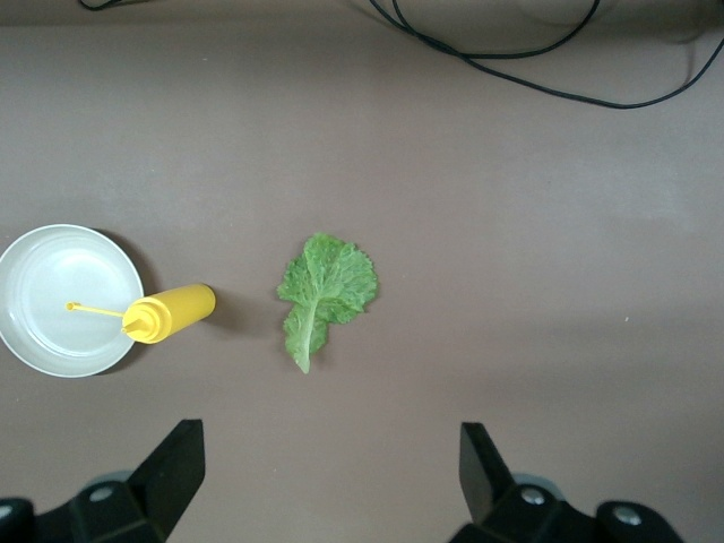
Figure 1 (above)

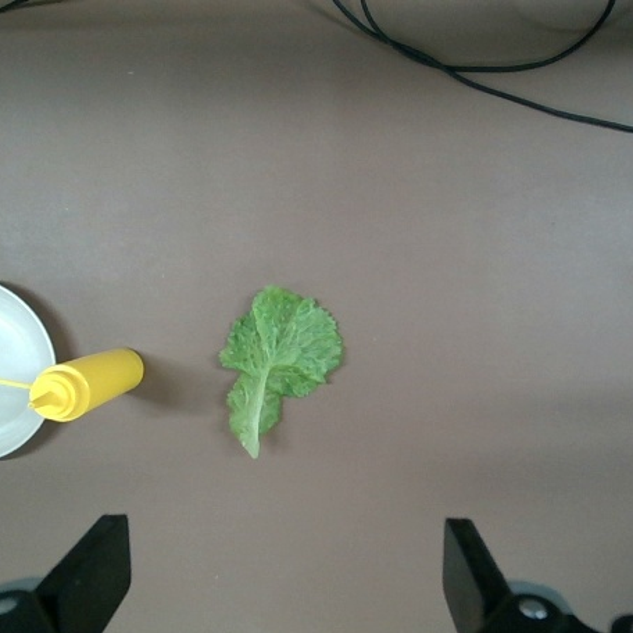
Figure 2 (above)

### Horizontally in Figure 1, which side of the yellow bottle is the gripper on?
right

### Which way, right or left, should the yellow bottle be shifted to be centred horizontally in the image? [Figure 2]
right

